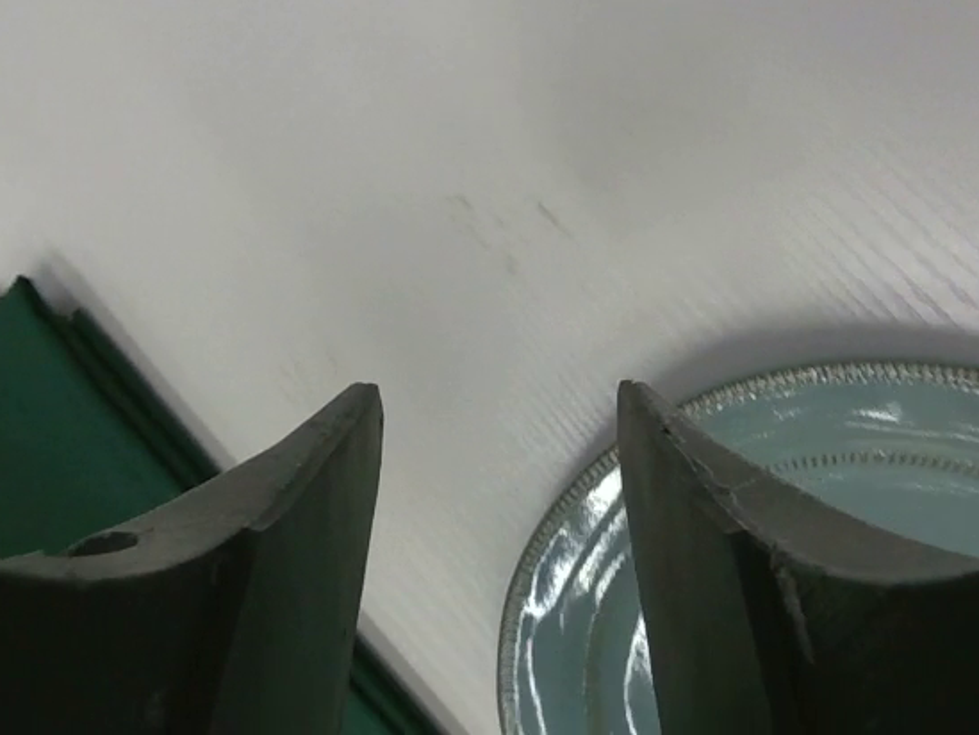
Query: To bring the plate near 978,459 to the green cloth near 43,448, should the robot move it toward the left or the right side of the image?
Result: left
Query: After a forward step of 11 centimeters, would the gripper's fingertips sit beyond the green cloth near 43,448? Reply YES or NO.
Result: YES
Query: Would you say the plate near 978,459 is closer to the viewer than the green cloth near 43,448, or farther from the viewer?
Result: closer
